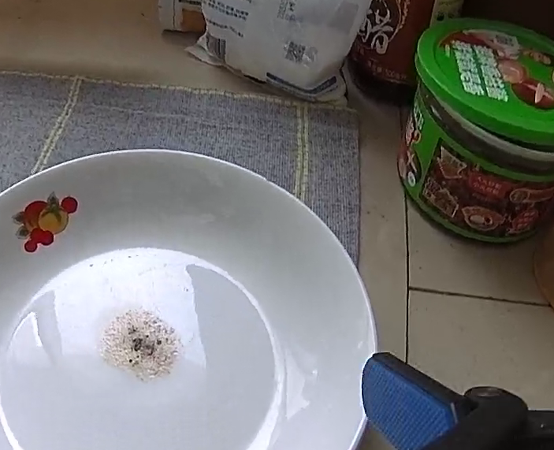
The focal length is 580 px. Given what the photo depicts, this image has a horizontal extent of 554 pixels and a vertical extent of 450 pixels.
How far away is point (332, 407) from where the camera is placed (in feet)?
0.656

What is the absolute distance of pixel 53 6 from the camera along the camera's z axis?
0.411 metres

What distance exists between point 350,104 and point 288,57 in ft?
0.179

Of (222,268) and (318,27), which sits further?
(318,27)

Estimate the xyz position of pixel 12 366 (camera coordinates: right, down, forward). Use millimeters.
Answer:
(-107, 59, 218)

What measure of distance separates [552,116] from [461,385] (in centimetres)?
12.7

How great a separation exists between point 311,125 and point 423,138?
0.078m

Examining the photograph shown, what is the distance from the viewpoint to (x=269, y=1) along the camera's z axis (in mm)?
317

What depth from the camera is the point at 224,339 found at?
23.5cm

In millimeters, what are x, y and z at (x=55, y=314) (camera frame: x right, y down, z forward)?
(-94, 39, 236)

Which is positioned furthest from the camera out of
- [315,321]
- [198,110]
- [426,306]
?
[198,110]

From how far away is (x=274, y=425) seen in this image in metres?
0.211

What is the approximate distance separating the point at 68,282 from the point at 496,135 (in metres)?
0.199

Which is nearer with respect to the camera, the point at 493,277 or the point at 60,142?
the point at 493,277

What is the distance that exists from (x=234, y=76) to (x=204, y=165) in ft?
0.443

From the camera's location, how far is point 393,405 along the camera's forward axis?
117 mm

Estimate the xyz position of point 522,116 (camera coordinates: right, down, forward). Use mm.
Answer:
(111, -47, 242)

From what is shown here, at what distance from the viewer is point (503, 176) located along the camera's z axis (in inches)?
10.19

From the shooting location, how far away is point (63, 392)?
0.216 metres

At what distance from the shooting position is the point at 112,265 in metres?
0.253

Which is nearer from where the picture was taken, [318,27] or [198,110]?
[318,27]

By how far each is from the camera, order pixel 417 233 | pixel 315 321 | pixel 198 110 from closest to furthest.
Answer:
pixel 315 321
pixel 417 233
pixel 198 110

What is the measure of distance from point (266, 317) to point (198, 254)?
42 millimetres
